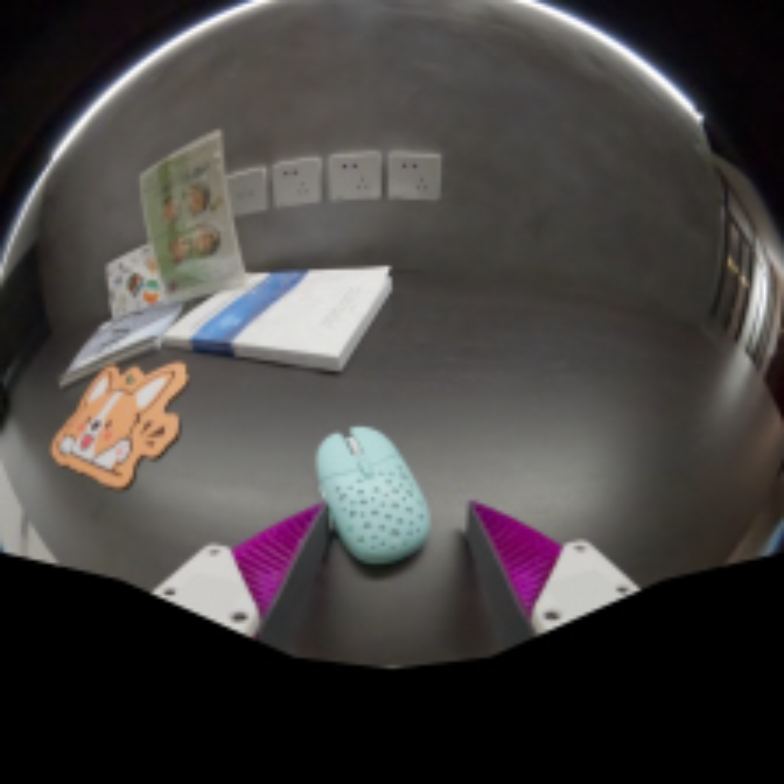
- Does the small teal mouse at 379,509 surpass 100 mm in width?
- No.
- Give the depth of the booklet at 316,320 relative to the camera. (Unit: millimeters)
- 358 mm.
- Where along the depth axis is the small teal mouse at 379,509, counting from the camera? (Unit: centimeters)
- 15.6 cm.
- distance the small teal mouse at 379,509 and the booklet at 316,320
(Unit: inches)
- 10.4 in.
